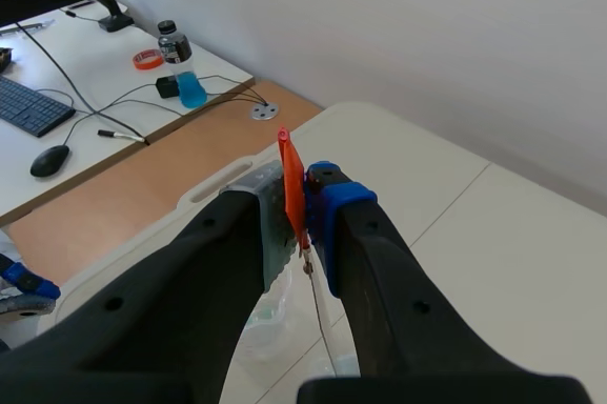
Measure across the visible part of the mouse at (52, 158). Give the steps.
Real size ~ 9.4 cm
Opposite edges: (35, 176), (65, 146)
Size in pixels = sqrt((65 - 35)**2 + (176 - 146)**2) = 42 px
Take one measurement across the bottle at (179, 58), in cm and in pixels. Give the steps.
Real size ~ 22.4 cm
Opposite edges: (164, 21), (198, 105)
Size in pixels = sqrt((198 - 164)**2 + (105 - 21)**2) = 91 px
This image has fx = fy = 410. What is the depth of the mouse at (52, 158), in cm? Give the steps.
Distance from the camera = focal length * real size / size in pixels = 410 * 9.4 / 42 = 91.8 cm
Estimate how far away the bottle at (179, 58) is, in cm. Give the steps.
Distance from the camera = focal length * real size / size in pixels = 410 * 22.4 / 91 = 100.9 cm
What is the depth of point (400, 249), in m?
0.081
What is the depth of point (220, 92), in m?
1.127
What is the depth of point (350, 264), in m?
0.091
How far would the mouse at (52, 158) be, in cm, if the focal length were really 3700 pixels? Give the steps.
Distance from the camera = focal length * real size / size in pixels = 3700 * 9.4 / 42 = 828.1 cm
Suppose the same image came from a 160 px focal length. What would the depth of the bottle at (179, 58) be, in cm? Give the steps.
Distance from the camera = focal length * real size / size in pixels = 160 * 22.4 / 91 = 39.4 cm
